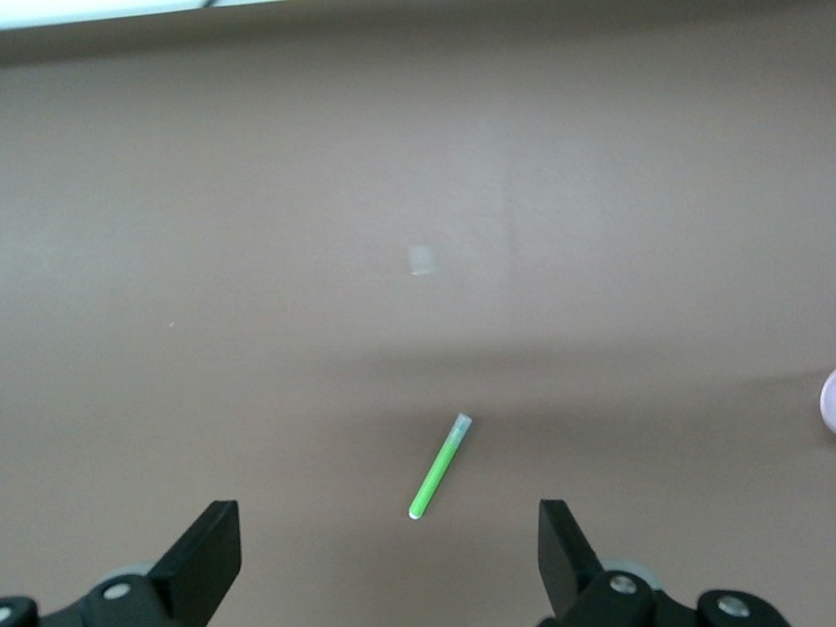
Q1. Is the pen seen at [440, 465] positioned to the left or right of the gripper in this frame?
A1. right

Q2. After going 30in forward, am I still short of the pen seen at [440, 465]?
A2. no

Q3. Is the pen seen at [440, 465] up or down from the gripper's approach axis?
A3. down

